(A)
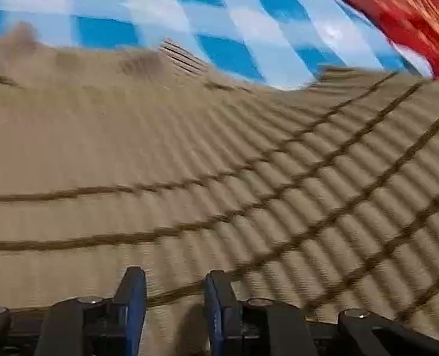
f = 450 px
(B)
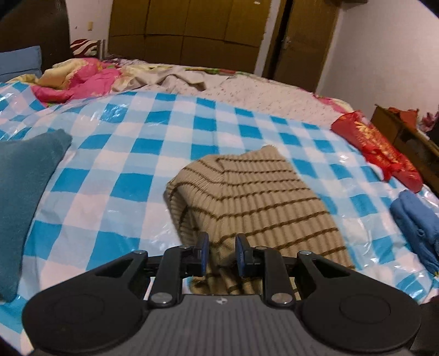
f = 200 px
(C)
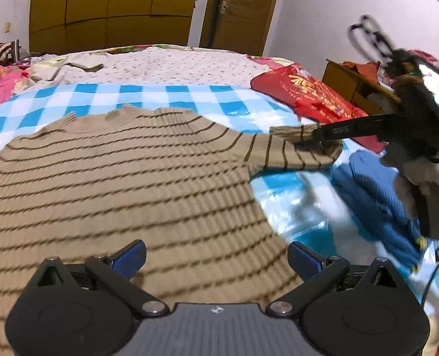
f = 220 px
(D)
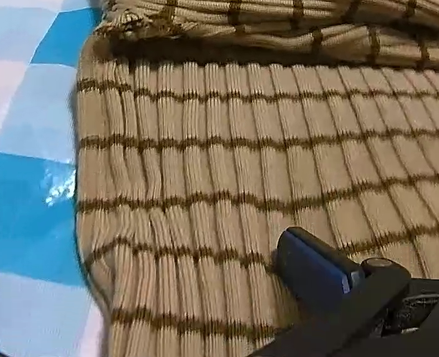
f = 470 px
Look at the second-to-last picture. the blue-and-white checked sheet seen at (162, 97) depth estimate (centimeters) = 45.6
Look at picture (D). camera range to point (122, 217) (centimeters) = 16.1
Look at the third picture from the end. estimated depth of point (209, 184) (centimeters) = 24.8
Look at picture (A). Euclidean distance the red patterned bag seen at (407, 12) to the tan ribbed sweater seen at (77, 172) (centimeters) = 59.3
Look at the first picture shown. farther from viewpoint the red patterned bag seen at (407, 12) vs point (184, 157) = red patterned bag seen at (407, 12)
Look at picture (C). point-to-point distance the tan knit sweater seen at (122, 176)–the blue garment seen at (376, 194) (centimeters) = 37.9
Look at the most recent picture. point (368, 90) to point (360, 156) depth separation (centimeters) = 2.9
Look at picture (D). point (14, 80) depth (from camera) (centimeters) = 21.1
